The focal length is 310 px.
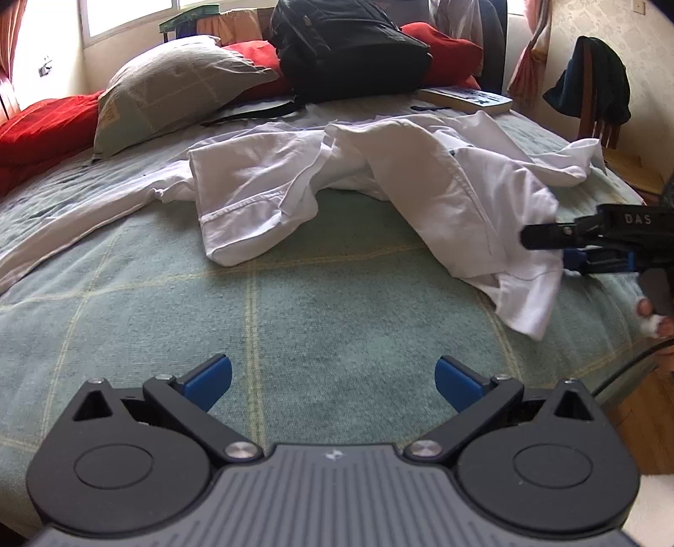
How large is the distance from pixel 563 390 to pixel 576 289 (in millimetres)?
201

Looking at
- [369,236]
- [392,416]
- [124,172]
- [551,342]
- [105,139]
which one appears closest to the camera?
[392,416]

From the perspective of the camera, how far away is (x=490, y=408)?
0.236 ft

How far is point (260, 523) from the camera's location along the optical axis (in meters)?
0.039

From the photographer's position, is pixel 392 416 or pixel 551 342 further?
pixel 551 342

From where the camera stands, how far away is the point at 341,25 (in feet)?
1.687

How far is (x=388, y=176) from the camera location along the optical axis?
9.96 inches

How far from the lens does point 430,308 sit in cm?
20.0

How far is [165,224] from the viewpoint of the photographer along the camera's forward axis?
0.278m

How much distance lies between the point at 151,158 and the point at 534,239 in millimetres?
556

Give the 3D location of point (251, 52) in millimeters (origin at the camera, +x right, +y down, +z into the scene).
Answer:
(-256, -725, 761)

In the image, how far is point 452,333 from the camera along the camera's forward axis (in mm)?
186

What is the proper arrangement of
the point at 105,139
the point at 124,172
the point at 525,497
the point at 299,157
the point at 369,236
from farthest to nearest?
1. the point at 105,139
2. the point at 124,172
3. the point at 299,157
4. the point at 369,236
5. the point at 525,497

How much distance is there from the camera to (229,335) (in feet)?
0.609

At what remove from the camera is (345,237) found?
9.95 inches

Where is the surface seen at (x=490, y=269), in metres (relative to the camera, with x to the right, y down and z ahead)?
(0.113, -0.011, 0.207)

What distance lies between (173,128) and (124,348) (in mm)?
574

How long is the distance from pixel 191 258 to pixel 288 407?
0.498ft

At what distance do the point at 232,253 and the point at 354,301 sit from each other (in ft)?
0.324

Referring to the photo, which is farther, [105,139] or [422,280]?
[105,139]

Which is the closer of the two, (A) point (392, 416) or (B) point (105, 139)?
(A) point (392, 416)

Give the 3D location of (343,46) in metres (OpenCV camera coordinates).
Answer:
(0.021, -0.477, 0.499)

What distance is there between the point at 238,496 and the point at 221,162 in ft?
1.036
